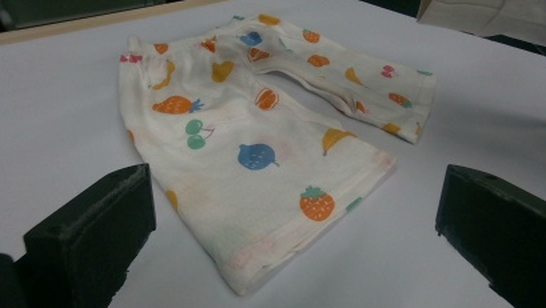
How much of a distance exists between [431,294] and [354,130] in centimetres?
14.2

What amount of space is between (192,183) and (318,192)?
85 mm

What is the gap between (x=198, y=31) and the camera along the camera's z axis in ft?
1.274

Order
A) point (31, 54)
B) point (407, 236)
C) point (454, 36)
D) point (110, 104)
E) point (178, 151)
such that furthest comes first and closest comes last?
point (454, 36) > point (31, 54) > point (110, 104) > point (178, 151) > point (407, 236)

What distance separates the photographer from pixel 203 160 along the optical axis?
0.686 ft

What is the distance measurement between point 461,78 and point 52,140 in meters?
0.437

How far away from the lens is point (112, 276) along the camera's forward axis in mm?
69

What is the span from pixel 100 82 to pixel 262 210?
0.211 meters

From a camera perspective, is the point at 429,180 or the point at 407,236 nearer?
the point at 407,236

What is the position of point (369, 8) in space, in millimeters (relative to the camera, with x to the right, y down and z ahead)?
(180, -272, 541)

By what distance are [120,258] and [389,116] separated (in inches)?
10.08

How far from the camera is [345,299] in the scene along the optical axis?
5.93 inches

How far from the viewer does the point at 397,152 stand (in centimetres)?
24.4

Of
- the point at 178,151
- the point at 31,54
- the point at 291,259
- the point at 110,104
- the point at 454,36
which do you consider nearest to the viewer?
the point at 291,259

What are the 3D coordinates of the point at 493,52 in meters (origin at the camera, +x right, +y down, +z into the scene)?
(0.334, -0.154, 0.440)

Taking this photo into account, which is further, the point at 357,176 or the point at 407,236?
the point at 357,176

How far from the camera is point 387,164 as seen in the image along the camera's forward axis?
22.5 centimetres

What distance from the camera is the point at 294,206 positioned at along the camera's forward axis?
0.620 ft

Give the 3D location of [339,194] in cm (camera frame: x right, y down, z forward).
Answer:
(4.6, 2.8, 20.0)

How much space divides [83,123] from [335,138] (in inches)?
8.07

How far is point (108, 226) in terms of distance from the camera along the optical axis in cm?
6.7

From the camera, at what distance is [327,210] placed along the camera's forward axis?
189 millimetres

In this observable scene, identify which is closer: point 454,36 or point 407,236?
point 407,236
